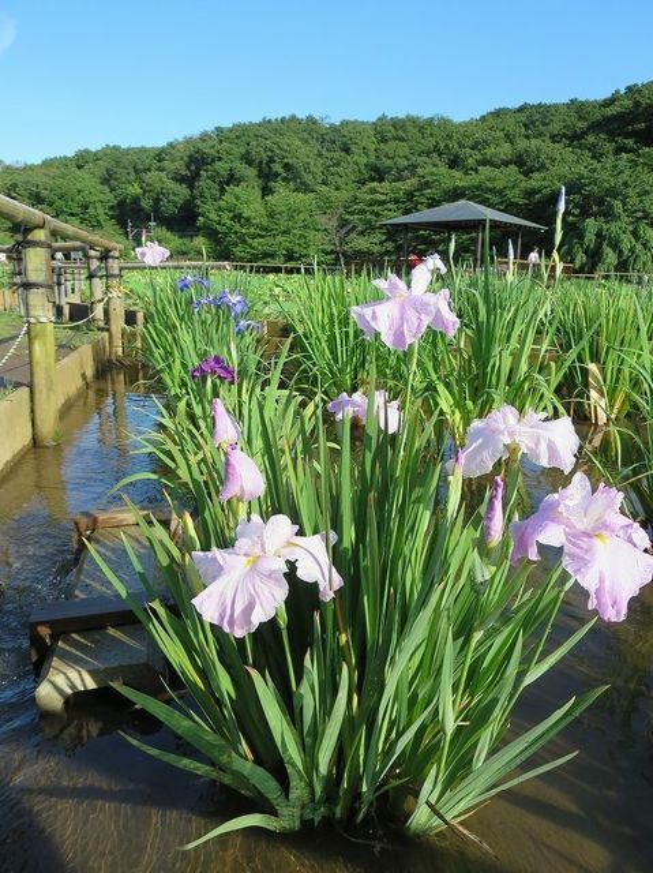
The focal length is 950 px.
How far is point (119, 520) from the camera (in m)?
1.678
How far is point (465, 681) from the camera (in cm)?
106.0
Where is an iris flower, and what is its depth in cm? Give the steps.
Position in the image: (261, 573)
Edge pixels: (194, 604), (334, 538)
Size in pixels = √((334 − 194)² + (604 − 538)²) = 155 px
Physical size ≈ 15.0 cm
Depth = focal length × physical size ÷ size in pixels = 950 × 15.0 ÷ 155 = 91.9 cm
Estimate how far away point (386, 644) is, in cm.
100.4
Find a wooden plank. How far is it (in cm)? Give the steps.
Position in the image: (79, 617)
Edge pixels: (29, 628), (146, 602)
Size in pixels = √((146 − 29)² + (628 − 602)²) = 120 px
Physical size ≈ 17.1 cm
Depth = focal length × physical size ÷ size in pixels = 950 × 17.1 ÷ 120 = 135.4 cm
